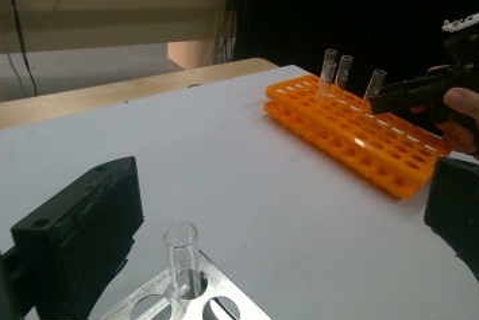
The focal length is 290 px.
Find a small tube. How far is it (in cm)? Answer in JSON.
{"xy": [344, 66], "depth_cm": 38.8}
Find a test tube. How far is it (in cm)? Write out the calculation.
Pixel: (180, 236)
Edge pixels: (169, 261), (199, 259)
Span in the image = sqrt((199 - 169)^2 + (261 - 259)^2) = 30 px
True span: about 1.4 cm
Depth = focal length * true span / span in the image = 290 * 1.4 / 30 = 13.5 cm
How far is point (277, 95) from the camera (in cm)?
42.1
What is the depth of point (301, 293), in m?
0.24
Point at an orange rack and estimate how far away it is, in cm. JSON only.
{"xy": [378, 145], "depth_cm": 36.1}
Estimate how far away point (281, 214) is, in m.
0.30
